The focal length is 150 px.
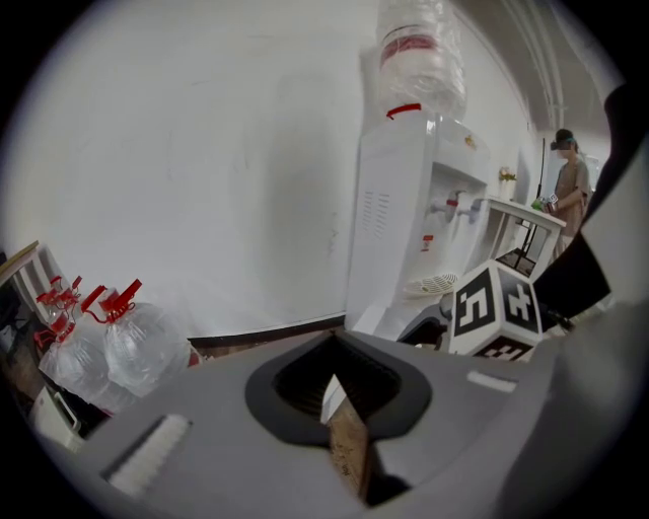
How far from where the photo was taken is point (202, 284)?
451 millimetres

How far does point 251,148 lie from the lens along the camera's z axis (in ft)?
1.11

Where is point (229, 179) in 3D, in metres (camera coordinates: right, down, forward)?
(-0.269, -0.215, 0.357)

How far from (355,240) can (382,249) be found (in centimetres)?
17.1

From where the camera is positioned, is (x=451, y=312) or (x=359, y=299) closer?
(x=451, y=312)

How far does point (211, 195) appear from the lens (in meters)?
0.36

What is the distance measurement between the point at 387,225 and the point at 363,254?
0.16 metres

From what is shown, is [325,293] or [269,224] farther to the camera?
[325,293]

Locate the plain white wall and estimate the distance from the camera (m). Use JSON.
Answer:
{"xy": [204, 153], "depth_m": 0.300}

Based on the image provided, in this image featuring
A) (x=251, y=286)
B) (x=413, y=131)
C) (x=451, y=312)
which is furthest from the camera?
(x=251, y=286)

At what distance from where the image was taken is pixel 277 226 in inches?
18.01

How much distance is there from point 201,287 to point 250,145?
1.621ft

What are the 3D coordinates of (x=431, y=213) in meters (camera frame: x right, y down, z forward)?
(0.234, -0.098, 0.294)

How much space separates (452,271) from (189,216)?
0.82 metres

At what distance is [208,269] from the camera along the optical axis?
439 millimetres

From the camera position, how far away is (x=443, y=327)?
161 millimetres

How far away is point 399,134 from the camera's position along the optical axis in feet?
0.81

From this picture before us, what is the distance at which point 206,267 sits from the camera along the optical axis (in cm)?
43.4
